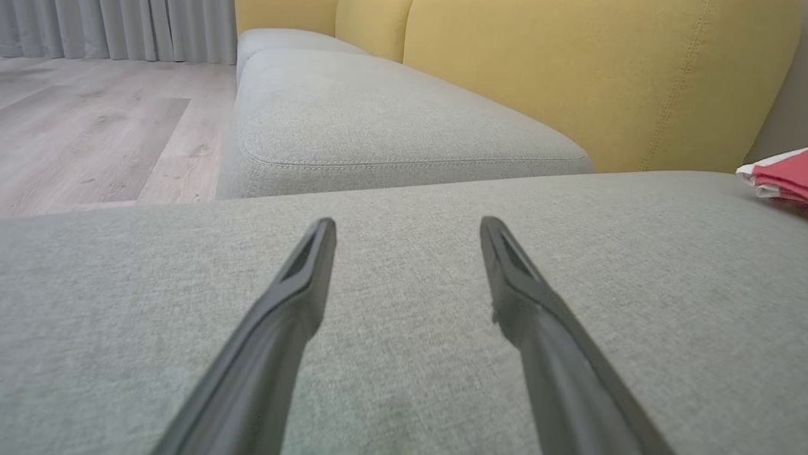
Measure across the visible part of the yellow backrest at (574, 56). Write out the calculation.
Actual size: about 111.3 cm
Opposite edges: (403, 56), (792, 56)
Apparent size = 792 - 403 = 389 px
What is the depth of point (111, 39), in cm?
268.0
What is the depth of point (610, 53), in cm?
63.8
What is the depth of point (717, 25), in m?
0.52
